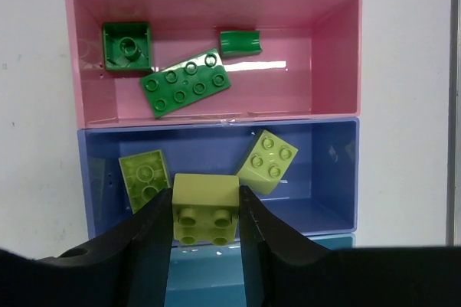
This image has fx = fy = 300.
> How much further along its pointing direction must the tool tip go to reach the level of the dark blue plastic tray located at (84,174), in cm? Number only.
2.0
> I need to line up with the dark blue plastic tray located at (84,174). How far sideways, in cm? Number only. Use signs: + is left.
+7.0
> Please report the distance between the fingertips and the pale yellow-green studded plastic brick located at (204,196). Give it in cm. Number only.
0.8
